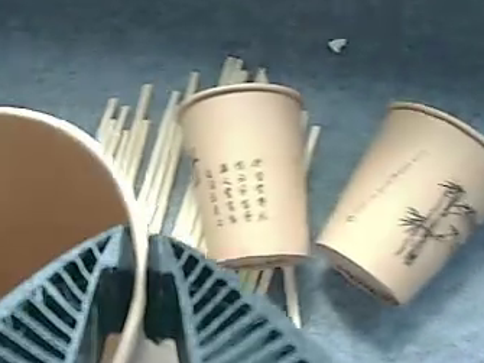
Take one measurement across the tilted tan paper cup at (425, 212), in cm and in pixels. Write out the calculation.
Actual span ≈ 6.4 cm
Opposite edges: (352, 172), (469, 236)
Apparent span = √((469 − 352)² + (236 − 172)²) = 133 px
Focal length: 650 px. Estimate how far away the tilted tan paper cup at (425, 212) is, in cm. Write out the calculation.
Depth = focal length × actual span ÷ apparent span = 650 × 6.4 ÷ 133 = 31.3 cm
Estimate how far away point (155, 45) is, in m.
0.45
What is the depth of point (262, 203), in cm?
33.3
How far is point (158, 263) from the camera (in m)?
0.12
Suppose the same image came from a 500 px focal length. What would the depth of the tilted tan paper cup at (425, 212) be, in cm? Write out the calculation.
Depth = focal length × actual span ÷ apparent span = 500 × 6.4 ÷ 133 = 24.1 cm
